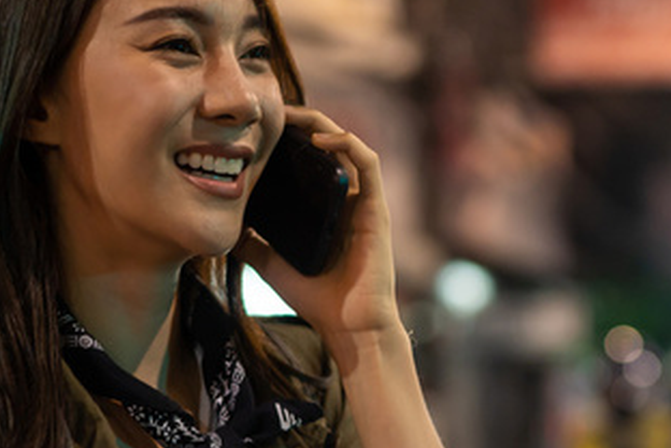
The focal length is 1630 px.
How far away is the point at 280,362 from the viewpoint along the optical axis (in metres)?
2.22

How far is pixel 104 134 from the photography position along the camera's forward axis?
193 centimetres

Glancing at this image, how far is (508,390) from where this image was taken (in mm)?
33004

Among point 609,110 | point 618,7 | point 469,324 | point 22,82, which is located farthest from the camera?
point 609,110

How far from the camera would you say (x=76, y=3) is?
1928 millimetres

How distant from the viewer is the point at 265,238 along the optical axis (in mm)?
2239

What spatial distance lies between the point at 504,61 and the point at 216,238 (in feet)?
88.3

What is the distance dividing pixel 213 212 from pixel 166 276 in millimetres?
136

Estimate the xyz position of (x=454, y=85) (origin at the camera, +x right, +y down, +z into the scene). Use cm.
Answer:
(174, -202, 2377)

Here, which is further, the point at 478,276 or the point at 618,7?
the point at 478,276

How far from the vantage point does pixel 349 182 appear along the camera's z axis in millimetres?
2156

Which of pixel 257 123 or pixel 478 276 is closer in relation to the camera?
pixel 257 123

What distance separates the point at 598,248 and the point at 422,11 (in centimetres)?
1628

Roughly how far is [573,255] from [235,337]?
3334 cm

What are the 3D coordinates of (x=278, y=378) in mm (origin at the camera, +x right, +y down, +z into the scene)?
(-77, 207, 2201)

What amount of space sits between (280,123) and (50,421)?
0.51m

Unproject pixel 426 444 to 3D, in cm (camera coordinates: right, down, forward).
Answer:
(12, 28, 207)

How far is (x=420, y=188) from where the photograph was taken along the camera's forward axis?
23.9 metres

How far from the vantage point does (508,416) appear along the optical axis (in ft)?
108

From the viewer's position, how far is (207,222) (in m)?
1.95

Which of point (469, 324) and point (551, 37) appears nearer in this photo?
point (551, 37)

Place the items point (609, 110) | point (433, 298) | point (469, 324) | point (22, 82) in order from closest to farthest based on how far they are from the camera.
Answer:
point (22, 82), point (433, 298), point (469, 324), point (609, 110)

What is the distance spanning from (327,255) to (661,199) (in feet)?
140
